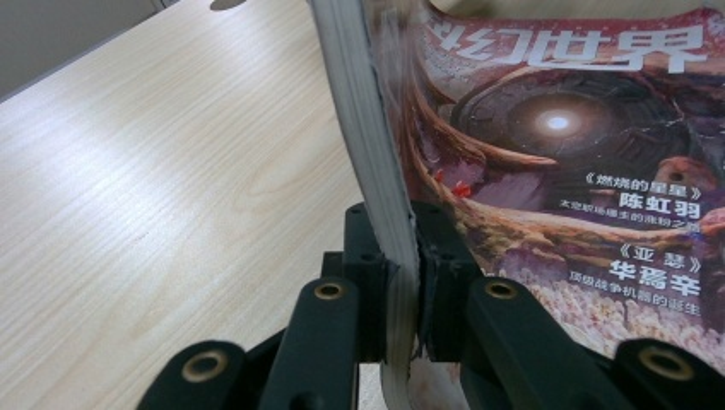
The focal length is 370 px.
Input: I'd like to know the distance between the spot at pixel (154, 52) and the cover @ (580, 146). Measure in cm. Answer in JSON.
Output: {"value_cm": 38.1}
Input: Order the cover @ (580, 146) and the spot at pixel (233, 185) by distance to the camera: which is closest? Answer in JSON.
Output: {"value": "cover @ (580, 146)"}
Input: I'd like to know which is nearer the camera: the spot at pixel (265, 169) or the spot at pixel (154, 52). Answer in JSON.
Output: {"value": "spot at pixel (265, 169)"}
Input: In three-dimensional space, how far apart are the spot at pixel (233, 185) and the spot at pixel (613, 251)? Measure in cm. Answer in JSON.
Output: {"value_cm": 18.7}
